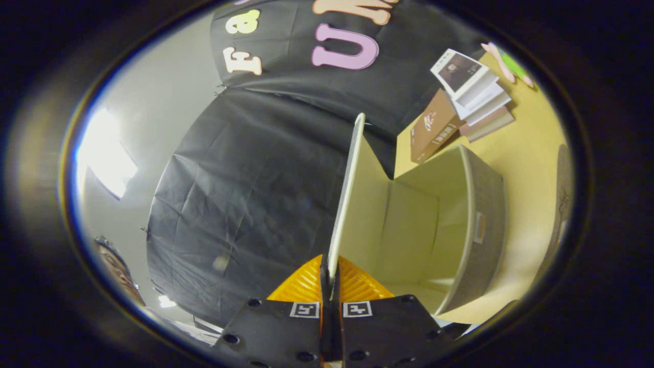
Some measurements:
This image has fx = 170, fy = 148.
Find which of the point at (217, 278) and the point at (188, 158) lies farther from the camera. Answer in a sentence. Answer: The more distant is the point at (188, 158).
Tell me how far into the scene the point at (329, 98) sits, measured from the camera. [millimetres] Tell me briefly. Answer: Roughly 882 millimeters from the viewpoint.
So how far away from us is the point at (265, 128) in this picture, in millimetres? Answer in a sentence. Answer: Its depth is about 897 millimeters.
What's the depth to the point at (218, 233), in millimetres? Tell me briefly. Answer: Approximately 690 millimeters.
